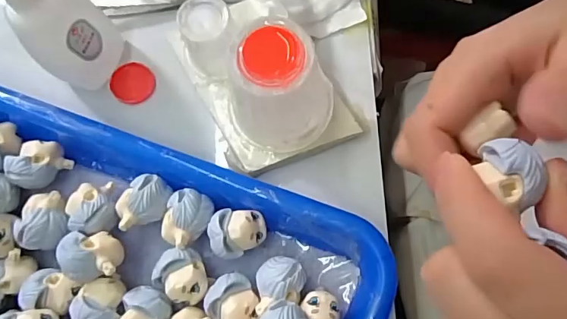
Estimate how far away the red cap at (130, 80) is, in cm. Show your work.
Edge pixels: (108, 83), (156, 83)
Real span: about 2.9 cm
Apparent span = 156 - 108 = 48 px
Focal length: about 440 px
Distance = focal length * real span / apparent span = 440 * 2.9 / 48 = 26.6 cm
